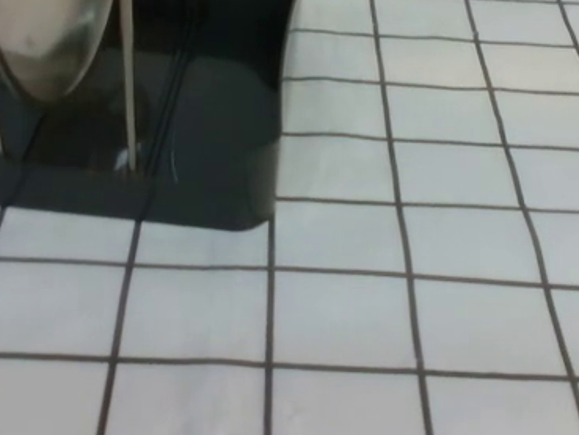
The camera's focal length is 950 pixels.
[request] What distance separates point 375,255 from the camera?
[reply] 342 millimeters
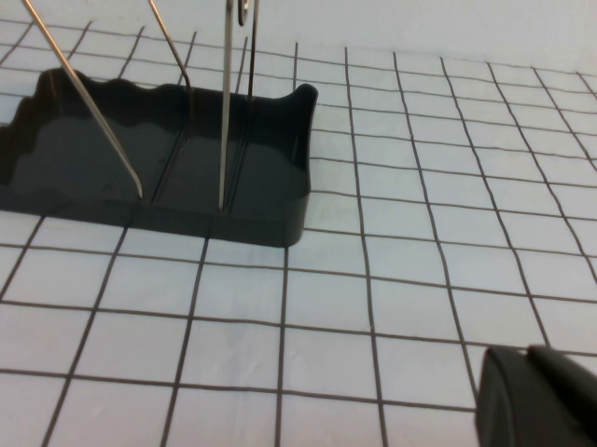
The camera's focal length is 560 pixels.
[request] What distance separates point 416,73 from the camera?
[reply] 535 millimeters
